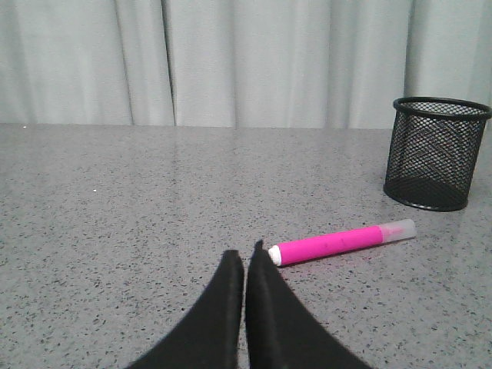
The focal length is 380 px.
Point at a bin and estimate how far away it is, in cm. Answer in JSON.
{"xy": [438, 154], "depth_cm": 35.4}
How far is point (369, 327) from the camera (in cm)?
22.9
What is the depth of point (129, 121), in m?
0.653
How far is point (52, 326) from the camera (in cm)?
22.6
